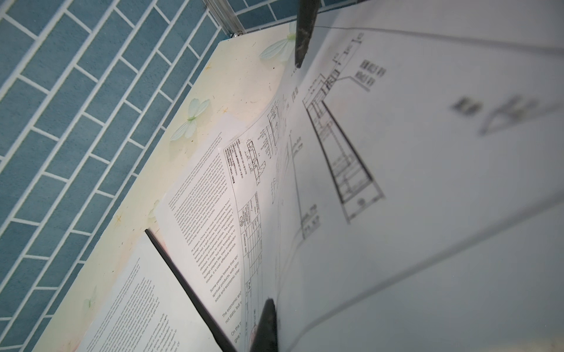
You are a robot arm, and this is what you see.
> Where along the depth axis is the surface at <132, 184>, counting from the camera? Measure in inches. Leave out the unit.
17.7
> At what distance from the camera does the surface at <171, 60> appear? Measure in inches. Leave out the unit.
18.0
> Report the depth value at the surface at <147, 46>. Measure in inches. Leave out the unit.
16.5
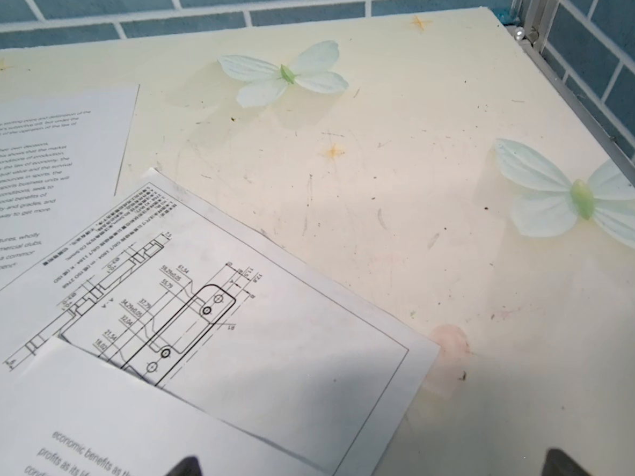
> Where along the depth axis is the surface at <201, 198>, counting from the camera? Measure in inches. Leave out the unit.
9.4
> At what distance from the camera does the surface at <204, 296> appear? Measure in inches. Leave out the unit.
7.7
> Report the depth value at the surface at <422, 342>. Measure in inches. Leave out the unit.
6.5
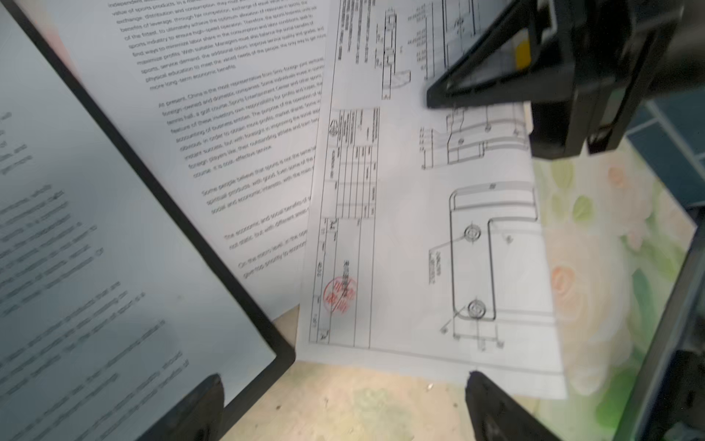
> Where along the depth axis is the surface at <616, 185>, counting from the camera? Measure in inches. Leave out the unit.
10.3
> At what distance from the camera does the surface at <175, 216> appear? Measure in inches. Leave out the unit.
6.0
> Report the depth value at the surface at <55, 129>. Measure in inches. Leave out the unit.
5.7
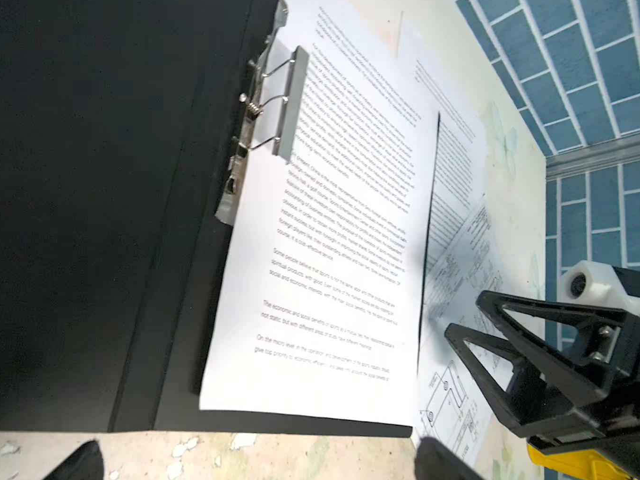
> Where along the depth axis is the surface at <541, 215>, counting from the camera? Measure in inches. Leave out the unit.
26.7
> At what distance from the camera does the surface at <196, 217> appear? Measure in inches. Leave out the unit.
6.2
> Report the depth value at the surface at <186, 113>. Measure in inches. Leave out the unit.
6.3
